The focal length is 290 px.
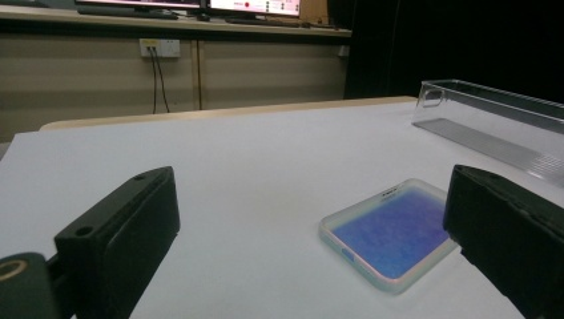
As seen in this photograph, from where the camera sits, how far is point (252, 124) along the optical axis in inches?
17.16

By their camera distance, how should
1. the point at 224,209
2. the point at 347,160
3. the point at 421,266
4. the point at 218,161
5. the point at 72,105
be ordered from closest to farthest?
the point at 421,266 < the point at 224,209 < the point at 218,161 < the point at 347,160 < the point at 72,105

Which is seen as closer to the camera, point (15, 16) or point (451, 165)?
point (451, 165)

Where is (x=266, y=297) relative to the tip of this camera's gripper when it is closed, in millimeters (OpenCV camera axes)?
(-19, 78, 65)

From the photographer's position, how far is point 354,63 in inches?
57.63

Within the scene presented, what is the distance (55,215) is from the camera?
0.226 metres

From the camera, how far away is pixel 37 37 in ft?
3.580

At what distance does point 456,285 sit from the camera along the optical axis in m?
0.198

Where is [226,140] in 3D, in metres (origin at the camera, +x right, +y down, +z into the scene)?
(-0.073, -0.026, 0.378)

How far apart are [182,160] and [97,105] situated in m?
1.221

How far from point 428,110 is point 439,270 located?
0.341 m

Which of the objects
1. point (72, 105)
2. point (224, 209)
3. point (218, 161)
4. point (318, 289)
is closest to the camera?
point (318, 289)

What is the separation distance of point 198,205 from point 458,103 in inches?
15.80

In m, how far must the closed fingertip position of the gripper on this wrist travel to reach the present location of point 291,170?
0.209

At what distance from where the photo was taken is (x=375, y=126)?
0.471 meters

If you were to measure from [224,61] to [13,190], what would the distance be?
1368mm

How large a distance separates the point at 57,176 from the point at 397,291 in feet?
1.022

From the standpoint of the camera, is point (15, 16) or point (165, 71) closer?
point (15, 16)

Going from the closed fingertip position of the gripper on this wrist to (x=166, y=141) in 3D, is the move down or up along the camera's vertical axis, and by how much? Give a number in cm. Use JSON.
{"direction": "up", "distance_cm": 3.0}

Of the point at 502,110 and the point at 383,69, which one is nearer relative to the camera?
the point at 502,110

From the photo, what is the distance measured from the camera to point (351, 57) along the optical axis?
1466 mm

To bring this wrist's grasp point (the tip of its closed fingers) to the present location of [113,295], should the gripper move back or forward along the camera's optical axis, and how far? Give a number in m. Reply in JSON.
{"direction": "back", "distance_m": 0.054}

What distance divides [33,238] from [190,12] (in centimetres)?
170.2

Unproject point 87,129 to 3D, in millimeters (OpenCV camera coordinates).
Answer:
(-253, -39, 371)

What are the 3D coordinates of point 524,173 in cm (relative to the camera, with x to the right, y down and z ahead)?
(30.6, 1.7, 36.2)

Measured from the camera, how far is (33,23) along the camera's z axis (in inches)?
41.96

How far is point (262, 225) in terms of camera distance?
0.238m
